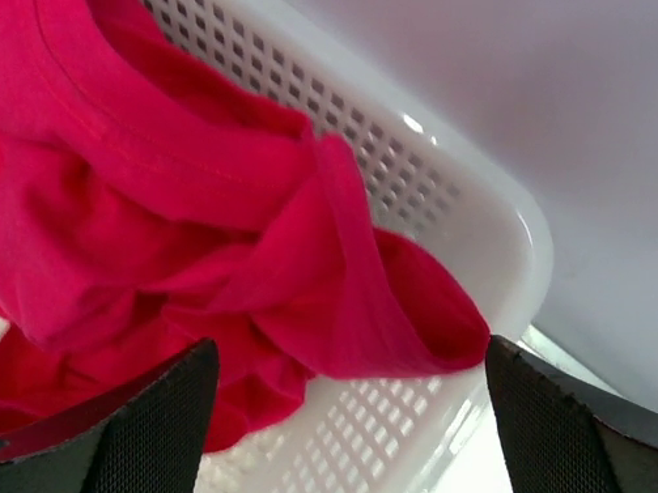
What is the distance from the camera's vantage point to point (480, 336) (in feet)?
0.523

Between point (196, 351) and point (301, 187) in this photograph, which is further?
point (301, 187)

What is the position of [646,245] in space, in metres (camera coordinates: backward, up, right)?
(-0.194, 0.001, 0.125)

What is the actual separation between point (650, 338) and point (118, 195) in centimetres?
26.2

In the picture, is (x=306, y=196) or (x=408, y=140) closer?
(x=306, y=196)

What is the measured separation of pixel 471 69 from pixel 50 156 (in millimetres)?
162

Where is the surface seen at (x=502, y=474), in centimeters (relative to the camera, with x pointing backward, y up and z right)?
(-28.8, -13.3, 10.2)

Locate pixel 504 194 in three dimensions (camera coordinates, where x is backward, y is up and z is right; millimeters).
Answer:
(-203, 21, 70)

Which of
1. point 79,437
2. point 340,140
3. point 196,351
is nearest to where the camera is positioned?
point 79,437

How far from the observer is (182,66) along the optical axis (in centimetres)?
22.4

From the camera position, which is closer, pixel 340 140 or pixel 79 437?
pixel 79 437

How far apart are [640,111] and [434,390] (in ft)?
0.403

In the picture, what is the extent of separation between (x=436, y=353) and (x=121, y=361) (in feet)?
0.512

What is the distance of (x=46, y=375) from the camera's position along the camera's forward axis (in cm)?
23.8

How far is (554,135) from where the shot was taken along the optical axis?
0.180 metres

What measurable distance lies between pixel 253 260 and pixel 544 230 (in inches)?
4.61

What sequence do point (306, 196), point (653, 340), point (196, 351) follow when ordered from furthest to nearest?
1. point (653, 340)
2. point (306, 196)
3. point (196, 351)

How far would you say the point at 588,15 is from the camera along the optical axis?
5.27 inches

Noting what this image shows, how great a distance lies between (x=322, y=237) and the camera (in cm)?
19.1

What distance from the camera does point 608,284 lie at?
238 millimetres

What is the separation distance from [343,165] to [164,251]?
88 mm

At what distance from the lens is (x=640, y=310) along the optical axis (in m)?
0.238

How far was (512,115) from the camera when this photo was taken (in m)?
0.187
